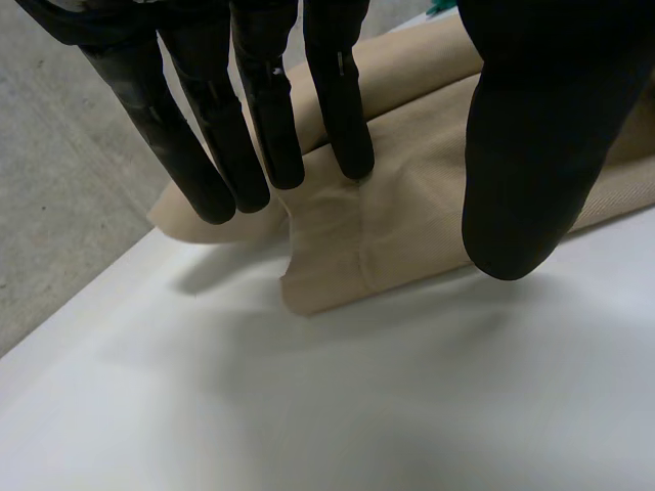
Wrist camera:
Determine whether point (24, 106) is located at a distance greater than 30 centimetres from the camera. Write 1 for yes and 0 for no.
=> 1
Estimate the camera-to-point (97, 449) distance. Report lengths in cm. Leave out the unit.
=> 22.5
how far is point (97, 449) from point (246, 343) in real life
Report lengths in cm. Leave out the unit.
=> 10.1
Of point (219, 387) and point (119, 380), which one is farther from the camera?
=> point (119, 380)
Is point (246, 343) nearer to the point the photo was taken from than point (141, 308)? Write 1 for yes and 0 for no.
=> 1
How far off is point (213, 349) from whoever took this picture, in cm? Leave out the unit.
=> 24.6
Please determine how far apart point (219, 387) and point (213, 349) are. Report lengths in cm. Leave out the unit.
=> 3.4
